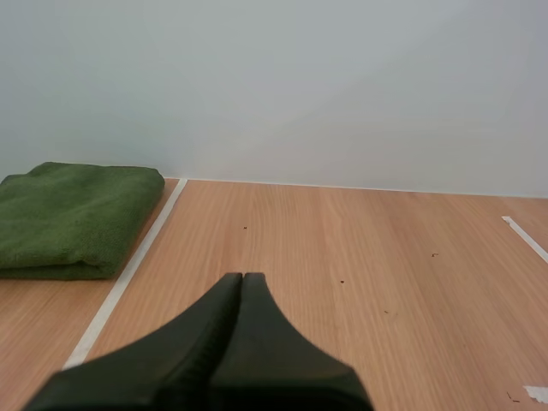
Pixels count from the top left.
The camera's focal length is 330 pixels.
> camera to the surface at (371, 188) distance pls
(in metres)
0.495
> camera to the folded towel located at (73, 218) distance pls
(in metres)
0.332
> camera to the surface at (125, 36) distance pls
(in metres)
0.390
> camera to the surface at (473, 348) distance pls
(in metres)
0.264
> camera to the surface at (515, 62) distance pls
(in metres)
0.397
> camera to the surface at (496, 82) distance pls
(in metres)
0.409
